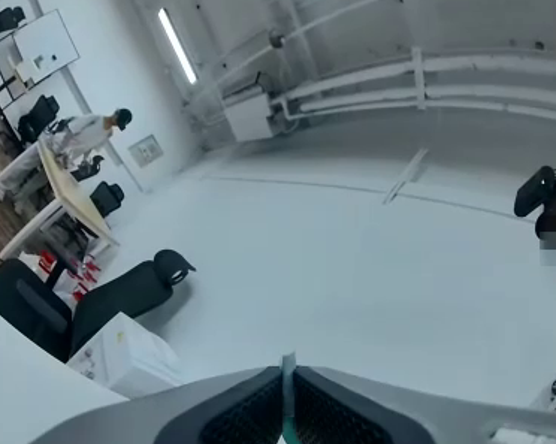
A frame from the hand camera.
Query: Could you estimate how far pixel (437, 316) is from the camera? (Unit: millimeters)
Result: Its depth is about 584 mm.
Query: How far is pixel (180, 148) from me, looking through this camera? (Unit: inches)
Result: It's roughly 183.5 in from the lens.
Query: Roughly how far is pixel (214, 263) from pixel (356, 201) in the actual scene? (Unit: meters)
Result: Around 0.913 m.
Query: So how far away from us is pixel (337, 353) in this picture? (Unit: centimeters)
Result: The depth is 62.7 cm.
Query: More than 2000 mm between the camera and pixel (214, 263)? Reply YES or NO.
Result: NO
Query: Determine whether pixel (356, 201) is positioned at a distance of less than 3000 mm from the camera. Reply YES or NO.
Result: YES
